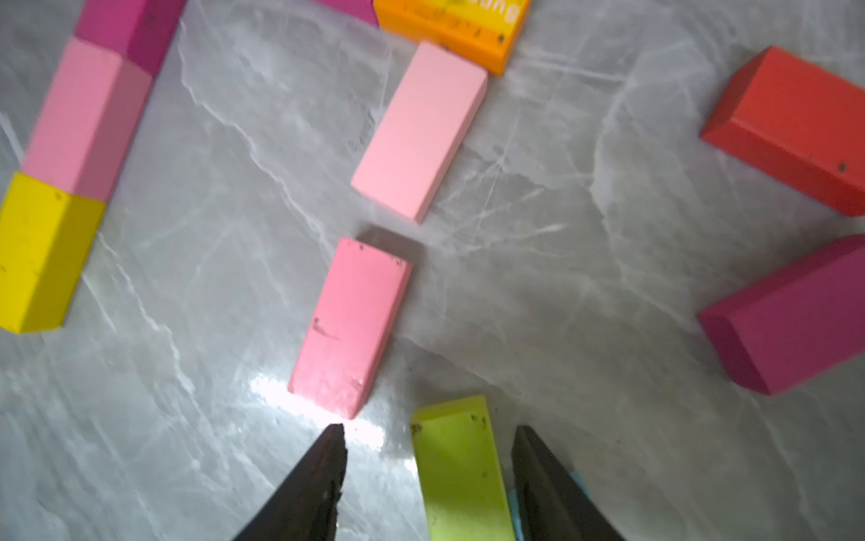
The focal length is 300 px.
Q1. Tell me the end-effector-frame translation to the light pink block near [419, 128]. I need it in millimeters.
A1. left by 5 millimeters, up by 81 millimeters, forward by 64 millimeters

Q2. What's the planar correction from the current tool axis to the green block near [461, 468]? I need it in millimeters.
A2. right by 11 millimeters, down by 21 millimeters

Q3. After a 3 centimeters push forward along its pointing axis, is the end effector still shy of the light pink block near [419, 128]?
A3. yep

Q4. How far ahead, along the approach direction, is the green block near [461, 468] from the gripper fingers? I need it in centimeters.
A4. approx. 0.6 centimeters

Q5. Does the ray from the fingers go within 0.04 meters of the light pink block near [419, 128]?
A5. nope

